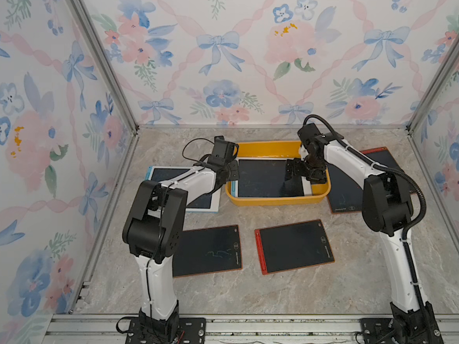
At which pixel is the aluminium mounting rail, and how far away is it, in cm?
(227, 335), 76.8 cm
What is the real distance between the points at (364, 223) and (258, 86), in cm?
65.8
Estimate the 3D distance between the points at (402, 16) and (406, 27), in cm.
4.3
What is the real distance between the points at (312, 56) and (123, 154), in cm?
83.6
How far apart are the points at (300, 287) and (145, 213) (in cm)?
51.8
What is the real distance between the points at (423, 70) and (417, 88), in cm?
8.1
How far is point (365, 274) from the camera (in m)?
0.86
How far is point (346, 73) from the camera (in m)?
1.07
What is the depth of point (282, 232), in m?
0.95
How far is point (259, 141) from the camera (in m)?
1.18
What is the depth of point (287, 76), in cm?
108.4
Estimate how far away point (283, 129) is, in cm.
122.6
